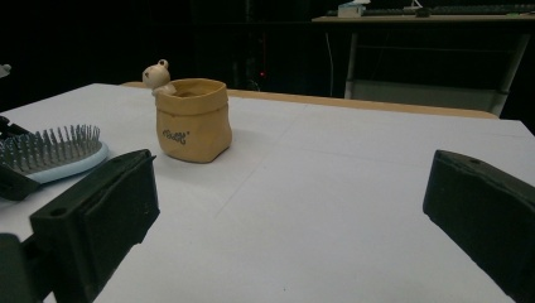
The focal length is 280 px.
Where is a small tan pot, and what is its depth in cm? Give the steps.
Location: (193, 130)
Opposite edges: (156, 122), (227, 119)
Size in pixels = √((227 - 156)² + (122 - 119)²) = 71 px
Actual size ≈ 7.7 cm
Depth = focal length · actual size / size in pixels = 280 · 7.7 / 71 = 30.4 cm
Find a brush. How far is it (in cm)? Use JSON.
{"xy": [49, 154], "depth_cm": 28.8}
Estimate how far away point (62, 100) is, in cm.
53.5
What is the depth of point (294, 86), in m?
1.772
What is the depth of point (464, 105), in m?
1.460
